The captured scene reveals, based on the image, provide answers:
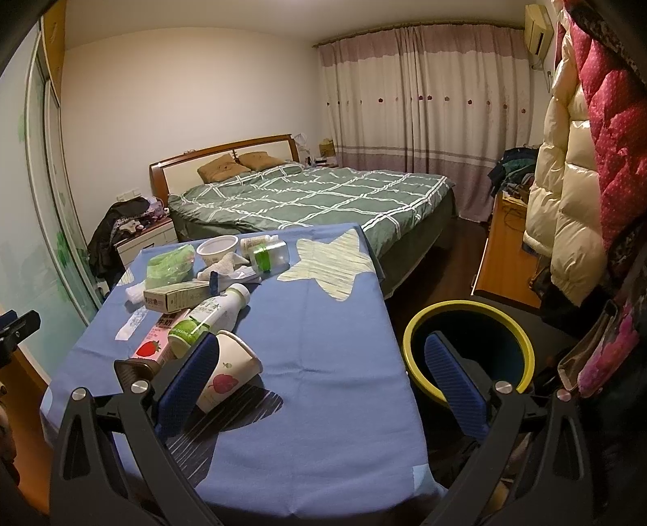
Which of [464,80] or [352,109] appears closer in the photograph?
[464,80]

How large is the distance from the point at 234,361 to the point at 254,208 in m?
1.449

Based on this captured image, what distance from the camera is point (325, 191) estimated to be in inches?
69.90

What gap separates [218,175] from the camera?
226.5 cm

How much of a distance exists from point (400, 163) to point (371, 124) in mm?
681

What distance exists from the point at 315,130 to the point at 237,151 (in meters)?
1.413

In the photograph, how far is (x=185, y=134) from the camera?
6.939 feet

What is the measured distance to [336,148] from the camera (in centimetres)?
346.1

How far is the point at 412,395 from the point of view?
23.6 centimetres

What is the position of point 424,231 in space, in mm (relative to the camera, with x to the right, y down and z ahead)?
(642, -204, 1498)

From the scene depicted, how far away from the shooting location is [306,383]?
0.866 feet

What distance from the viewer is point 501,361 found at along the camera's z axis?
35.9cm

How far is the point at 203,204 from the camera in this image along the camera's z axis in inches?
72.29

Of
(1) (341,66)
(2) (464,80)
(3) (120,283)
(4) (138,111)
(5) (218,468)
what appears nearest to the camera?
(5) (218,468)

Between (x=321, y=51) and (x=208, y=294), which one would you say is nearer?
(x=208, y=294)

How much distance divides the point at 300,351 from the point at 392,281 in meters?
1.017

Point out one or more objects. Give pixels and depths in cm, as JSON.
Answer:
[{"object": "bin", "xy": [523, 344], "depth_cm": 31.0}]

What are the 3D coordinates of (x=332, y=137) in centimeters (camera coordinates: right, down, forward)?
(14.0, -188.0, 341.9)
